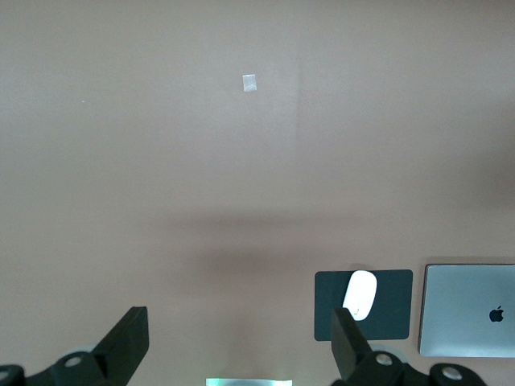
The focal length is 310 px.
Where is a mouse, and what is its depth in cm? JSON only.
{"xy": [360, 293], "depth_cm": 65.0}
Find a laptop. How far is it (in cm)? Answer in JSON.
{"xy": [471, 310], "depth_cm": 66.8}
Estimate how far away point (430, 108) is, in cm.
59.7
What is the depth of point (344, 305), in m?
0.656
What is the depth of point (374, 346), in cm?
68.9
